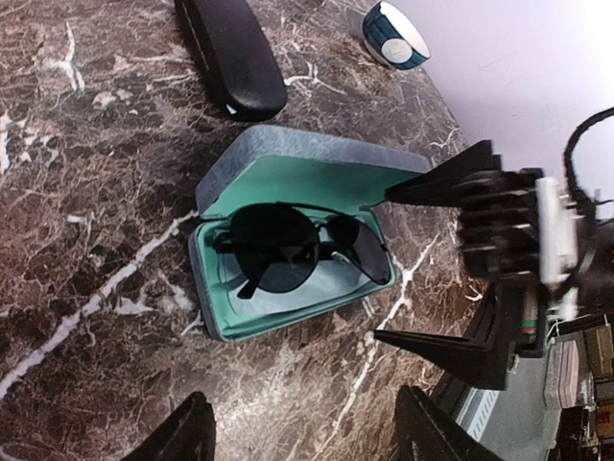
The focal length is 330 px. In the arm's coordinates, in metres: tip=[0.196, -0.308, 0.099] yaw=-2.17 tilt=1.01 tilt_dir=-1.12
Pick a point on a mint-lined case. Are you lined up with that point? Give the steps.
Mint-lined case: pixel (273, 163)
Spot straight below the gripper: (200, 386)
Offset right in the picture ≈ -0.004 m
Offset up in the picture ≈ 0.094 m
Picture right, in the arm's axes = (cos(yaw), sin(yaw)) = (cos(-2.17), sin(-2.17)) = (-0.564, -0.826)
Picture up, in the arm's axes = (-sin(yaw), cos(yaw)) = (0.826, -0.564)
Move = offset right * picture right + offset up * picture up = -0.004 * (-0.564, -0.826) + 0.094 * (0.826, -0.564) = (0.080, -0.050) m
Goal = tip + move = (0.196, -0.308) + (0.080, -0.050) = (0.276, -0.358) m
Distance to move = sqrt(0.080^2 + (-0.050)^2) = 0.094 m
Lined up (within 0.02 m)? 0.094 >= 0.02, so no
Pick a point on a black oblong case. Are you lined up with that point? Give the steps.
Black oblong case: pixel (226, 42)
Spot straight below the gripper: (200, 386)
Offset right in the picture ≈ -0.022 m, after correcting for the viewing angle (in raw pixels, the point is right of the landing spot)
Offset up in the picture ≈ 0.221 m
Picture right, in the arm's axes = (cos(yaw), sin(yaw)) = (cos(-2.17), sin(-2.17)) = (-0.564, -0.826)
Picture up, in the arm's axes = (-sin(yaw), cos(yaw)) = (0.826, -0.564)
Move = offset right * picture right + offset up * picture up = -0.022 * (-0.564, -0.826) + 0.221 * (0.826, -0.564) = (0.195, -0.106) m
Goal = tip + move = (0.196, -0.308) + (0.195, -0.106) = (0.391, -0.414) m
Distance to move = sqrt(0.195^2 + (-0.106)^2) = 0.222 m
Lined up (within 0.02 m)? 0.222 >= 0.02, so no
